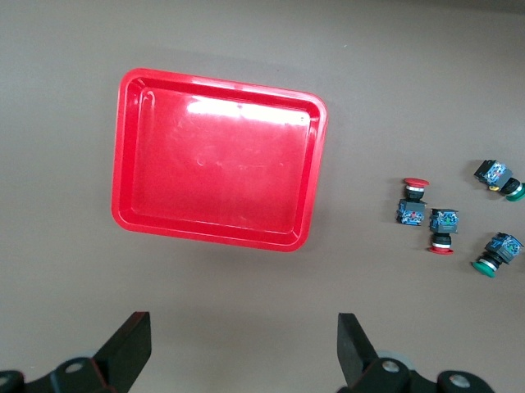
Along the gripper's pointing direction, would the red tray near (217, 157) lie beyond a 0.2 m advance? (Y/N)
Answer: Y.
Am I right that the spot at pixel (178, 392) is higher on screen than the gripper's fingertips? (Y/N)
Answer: N.
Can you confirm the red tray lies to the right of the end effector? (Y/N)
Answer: N.
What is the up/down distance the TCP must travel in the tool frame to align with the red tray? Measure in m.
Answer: 0.10 up
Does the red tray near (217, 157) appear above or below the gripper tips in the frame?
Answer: Above.
